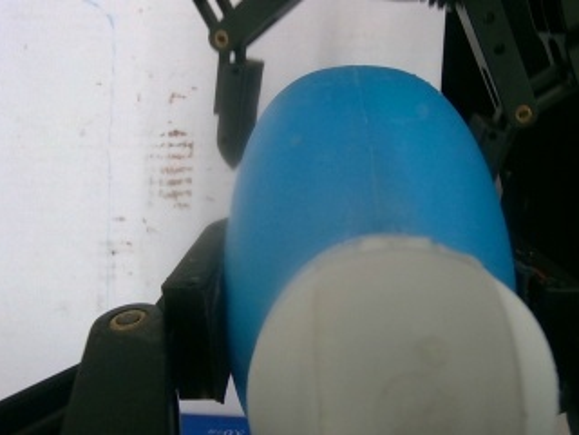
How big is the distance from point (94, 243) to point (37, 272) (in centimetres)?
6.2

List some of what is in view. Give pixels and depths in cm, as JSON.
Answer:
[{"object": "white cap", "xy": [402, 345], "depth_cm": 4.8}]

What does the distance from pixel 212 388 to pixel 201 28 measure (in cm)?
36.1

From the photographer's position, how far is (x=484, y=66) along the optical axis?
130 millimetres

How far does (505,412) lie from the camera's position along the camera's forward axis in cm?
4.5

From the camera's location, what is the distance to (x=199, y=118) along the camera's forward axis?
1.206ft

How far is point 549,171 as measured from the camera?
0.42 meters

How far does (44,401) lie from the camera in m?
0.06

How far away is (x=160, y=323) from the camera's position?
7.0cm

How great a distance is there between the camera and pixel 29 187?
380 mm

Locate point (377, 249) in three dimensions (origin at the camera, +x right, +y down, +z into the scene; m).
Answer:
(0.012, 0.004, 0.054)

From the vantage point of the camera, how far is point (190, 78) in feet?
1.20

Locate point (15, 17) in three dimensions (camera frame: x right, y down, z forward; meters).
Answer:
(-0.250, -0.183, 0.375)

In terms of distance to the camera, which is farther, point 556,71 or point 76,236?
point 76,236

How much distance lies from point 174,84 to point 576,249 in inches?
16.87

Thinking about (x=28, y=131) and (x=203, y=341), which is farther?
(x=28, y=131)

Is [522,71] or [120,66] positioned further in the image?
[120,66]

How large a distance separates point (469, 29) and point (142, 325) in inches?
5.12
